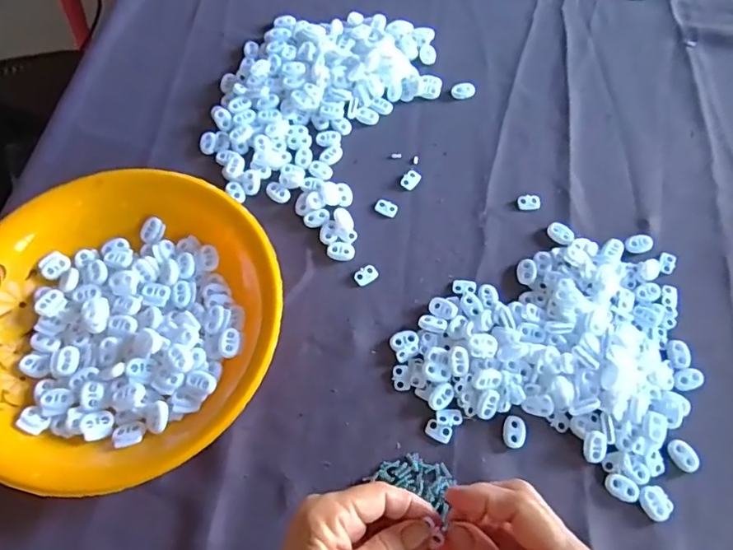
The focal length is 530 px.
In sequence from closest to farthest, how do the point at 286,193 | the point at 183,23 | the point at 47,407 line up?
the point at 47,407 → the point at 286,193 → the point at 183,23

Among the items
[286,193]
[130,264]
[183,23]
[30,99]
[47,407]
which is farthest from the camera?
[30,99]

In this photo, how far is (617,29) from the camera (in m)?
0.57

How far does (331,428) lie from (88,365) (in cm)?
18.5

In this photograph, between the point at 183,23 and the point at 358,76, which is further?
the point at 183,23

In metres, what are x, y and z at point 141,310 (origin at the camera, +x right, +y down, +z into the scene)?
(-0.174, 0.028, 0.411)

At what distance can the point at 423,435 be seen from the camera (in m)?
0.39

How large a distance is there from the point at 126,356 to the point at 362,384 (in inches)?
6.92

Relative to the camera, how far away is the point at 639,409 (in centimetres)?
38.5

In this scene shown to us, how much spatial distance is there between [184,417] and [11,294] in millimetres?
178

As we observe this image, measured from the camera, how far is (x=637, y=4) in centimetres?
58.6

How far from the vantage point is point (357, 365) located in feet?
1.34

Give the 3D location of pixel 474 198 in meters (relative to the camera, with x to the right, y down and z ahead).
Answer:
(0.096, -0.068, 0.473)

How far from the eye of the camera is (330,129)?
1.647 feet

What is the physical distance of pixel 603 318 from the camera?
41.3cm

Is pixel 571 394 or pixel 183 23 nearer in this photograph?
pixel 571 394

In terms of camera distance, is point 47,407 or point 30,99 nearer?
point 47,407

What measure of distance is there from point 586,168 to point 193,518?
17.03 inches

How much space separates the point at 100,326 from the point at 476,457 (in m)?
0.30

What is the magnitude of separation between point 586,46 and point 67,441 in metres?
0.59

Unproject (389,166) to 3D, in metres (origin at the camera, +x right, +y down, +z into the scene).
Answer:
(0.021, -0.099, 0.487)

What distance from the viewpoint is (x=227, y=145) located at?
0.49 metres

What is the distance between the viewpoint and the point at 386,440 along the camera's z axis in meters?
0.39
